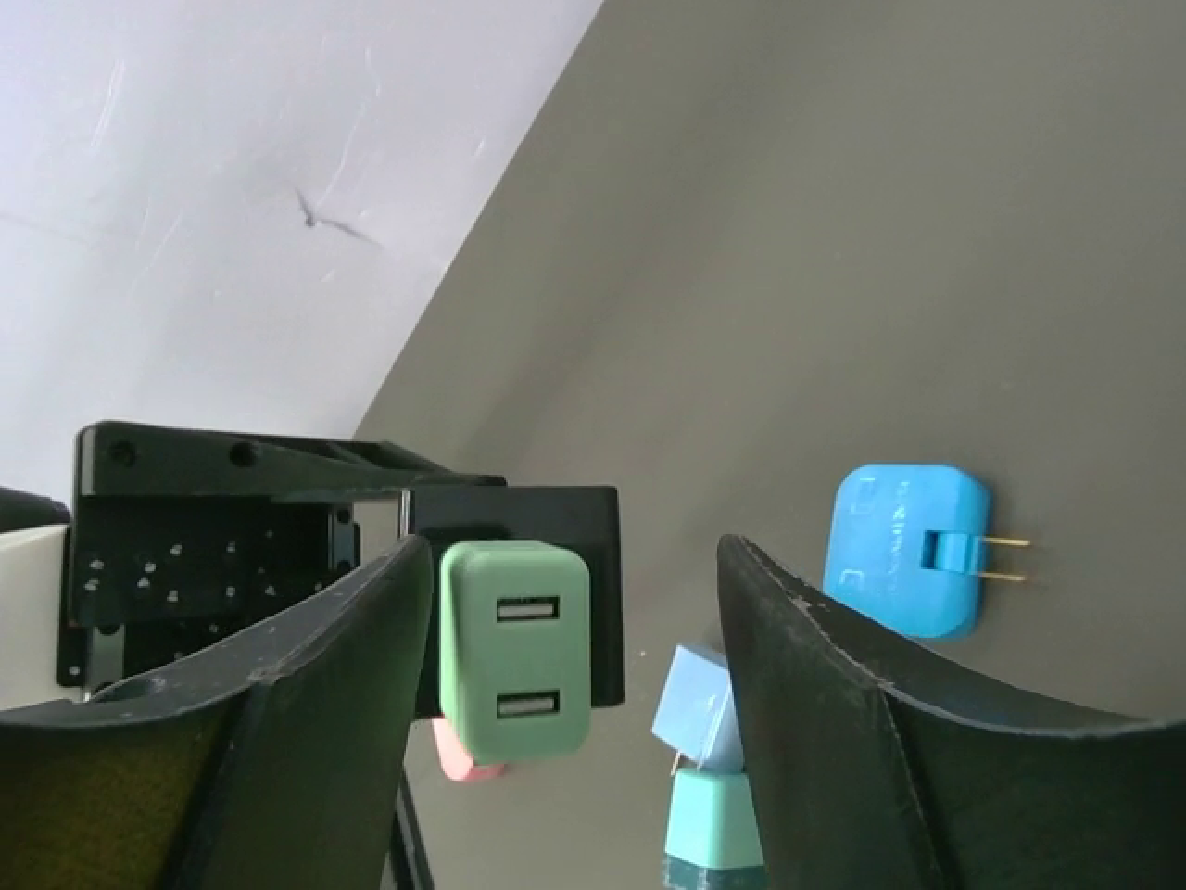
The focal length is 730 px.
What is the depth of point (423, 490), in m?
0.19
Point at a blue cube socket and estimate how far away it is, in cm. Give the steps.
Pixel: (908, 520)
Opposite edges: (831, 537), (985, 559)
Apparent size = √((985 - 831)² + (559 - 537)²) = 156 px
Actual size ≈ 5.7 cm
Distance from the camera = focal length × actual size / apparent size = 730 × 5.7 / 156 = 26.7 cm
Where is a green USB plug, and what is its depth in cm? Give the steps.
Pixel: (516, 699)
Opposite edges: (515, 542), (515, 759)
Apparent size = 759 - 542 = 217 px
Actual size ≈ 4.2 cm
Distance from the camera = focal length × actual size / apparent size = 730 × 4.2 / 217 = 14.1 cm
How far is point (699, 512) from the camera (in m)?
0.38
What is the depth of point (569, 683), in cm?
14.4
